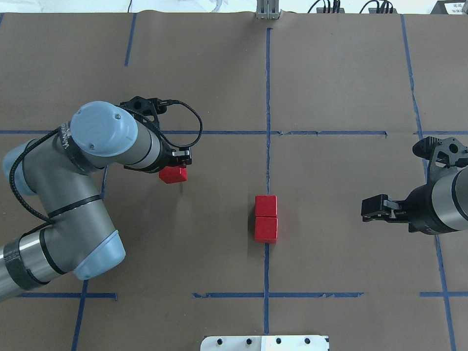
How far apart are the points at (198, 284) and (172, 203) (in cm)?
20.2
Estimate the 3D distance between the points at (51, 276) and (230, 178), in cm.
43.8
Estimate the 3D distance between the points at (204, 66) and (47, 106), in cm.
43.1
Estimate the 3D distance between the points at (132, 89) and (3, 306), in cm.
58.5
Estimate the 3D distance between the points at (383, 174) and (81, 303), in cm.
75.2
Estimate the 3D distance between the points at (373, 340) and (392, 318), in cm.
6.0
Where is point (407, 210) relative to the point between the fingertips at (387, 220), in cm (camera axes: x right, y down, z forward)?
-0.7, -3.2, -11.8
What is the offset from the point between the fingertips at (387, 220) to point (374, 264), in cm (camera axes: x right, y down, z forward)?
2.2, 12.0, 15.4
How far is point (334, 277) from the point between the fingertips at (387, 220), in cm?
21.6
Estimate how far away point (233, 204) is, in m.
0.826
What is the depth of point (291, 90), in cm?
94.4
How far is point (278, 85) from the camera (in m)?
0.947
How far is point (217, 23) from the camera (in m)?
1.026
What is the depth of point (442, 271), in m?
0.779
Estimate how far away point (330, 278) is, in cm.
76.9
